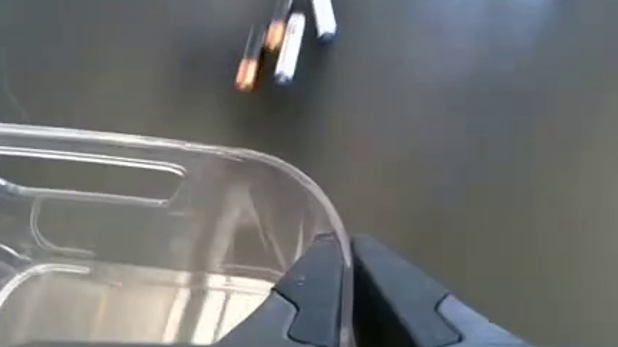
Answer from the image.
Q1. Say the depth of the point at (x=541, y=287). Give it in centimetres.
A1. 22.6cm.

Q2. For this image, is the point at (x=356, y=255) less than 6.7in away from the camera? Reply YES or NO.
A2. YES.

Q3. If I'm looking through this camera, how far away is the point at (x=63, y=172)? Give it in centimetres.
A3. 22.5cm.

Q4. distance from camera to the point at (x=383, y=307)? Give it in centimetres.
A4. 7.1cm.

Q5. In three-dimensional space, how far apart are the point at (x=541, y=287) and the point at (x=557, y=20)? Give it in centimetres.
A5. 17.2cm.

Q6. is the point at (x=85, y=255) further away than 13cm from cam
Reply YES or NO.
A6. YES.

